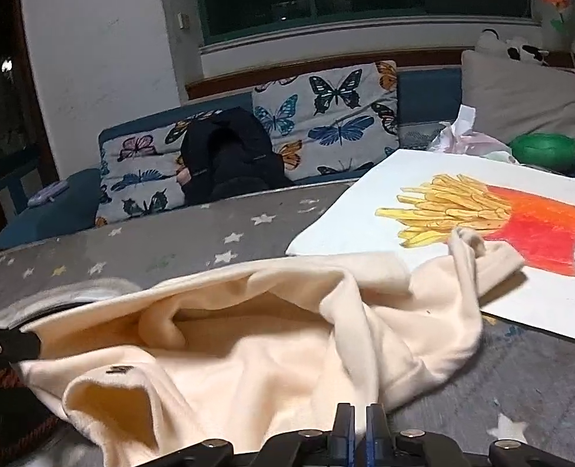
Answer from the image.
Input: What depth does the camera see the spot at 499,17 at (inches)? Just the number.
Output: 86.8
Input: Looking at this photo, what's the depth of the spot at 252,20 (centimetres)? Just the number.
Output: 242.0
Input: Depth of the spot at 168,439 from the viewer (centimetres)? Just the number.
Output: 16.6
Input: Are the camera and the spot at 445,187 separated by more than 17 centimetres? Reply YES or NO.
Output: YES
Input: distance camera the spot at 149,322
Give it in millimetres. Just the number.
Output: 222
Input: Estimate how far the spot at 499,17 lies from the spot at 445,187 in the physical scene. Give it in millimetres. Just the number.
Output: 2477
